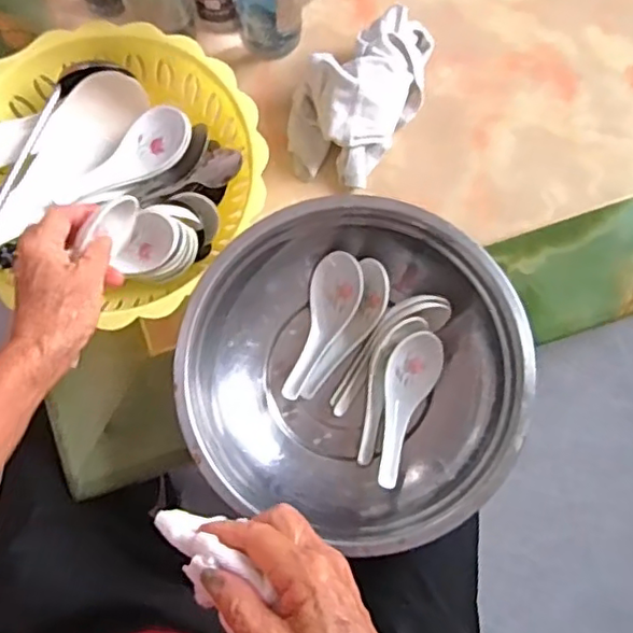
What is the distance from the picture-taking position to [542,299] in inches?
22.54

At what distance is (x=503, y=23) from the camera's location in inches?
24.24

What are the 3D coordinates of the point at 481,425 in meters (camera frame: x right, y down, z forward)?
(0.125, 0.083, 0.507)

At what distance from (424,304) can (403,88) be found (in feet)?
0.623

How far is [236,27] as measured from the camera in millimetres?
617

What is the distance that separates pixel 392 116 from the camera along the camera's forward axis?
57.7 cm

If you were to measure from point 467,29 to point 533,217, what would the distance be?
0.188m

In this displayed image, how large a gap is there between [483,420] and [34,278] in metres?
0.331

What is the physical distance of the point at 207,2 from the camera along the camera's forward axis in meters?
0.579

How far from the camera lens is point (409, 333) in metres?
0.537

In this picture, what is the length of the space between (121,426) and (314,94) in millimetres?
327

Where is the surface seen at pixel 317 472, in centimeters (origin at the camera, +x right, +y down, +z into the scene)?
(0.0, 12.5, 53.9)

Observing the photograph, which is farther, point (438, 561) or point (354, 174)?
point (354, 174)

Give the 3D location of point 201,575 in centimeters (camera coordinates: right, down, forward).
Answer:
(-6.1, 13.8, 35.7)

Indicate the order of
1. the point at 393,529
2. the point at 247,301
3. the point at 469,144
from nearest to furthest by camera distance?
the point at 393,529 < the point at 247,301 < the point at 469,144

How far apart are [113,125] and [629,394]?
83.0cm

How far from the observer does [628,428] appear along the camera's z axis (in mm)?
1003

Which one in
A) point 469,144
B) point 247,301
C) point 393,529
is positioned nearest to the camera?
point 393,529

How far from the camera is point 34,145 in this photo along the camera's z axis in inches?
20.98

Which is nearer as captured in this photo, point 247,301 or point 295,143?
point 247,301

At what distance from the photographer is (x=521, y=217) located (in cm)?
58.1

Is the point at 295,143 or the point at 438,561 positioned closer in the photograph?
the point at 438,561

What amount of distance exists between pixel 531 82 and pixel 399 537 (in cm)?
41.4
